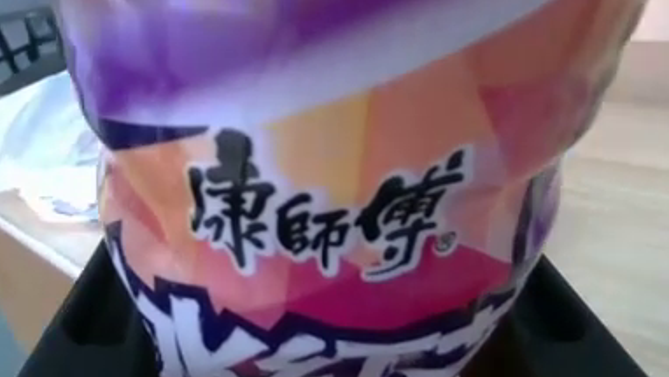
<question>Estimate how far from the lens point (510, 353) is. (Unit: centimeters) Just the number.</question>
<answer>8.5</answer>
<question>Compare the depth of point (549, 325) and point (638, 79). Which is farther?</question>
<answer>point (638, 79)</answer>
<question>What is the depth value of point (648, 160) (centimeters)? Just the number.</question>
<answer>41.5</answer>
